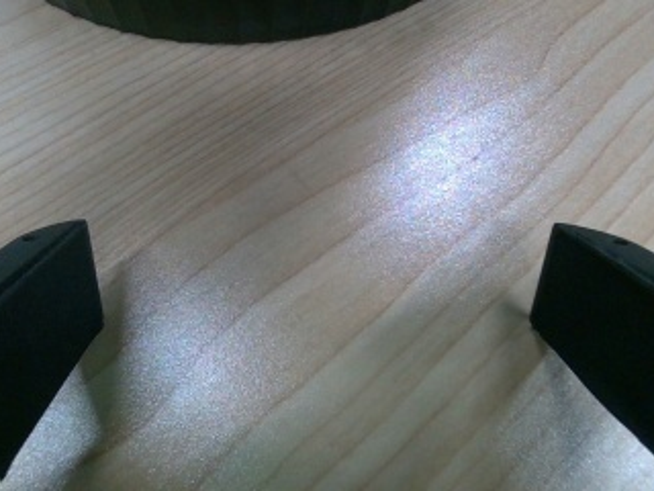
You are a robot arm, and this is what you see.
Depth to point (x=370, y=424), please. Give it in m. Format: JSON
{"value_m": 0.090}

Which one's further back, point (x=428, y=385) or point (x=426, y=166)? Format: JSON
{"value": "point (x=426, y=166)"}

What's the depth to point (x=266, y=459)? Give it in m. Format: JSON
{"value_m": 0.085}

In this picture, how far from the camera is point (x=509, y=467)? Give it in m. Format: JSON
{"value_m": 0.089}

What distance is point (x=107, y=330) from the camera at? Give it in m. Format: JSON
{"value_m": 0.091}

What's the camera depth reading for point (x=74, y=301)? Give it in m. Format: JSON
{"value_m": 0.074}

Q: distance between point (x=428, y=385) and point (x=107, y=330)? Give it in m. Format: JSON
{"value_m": 0.069}

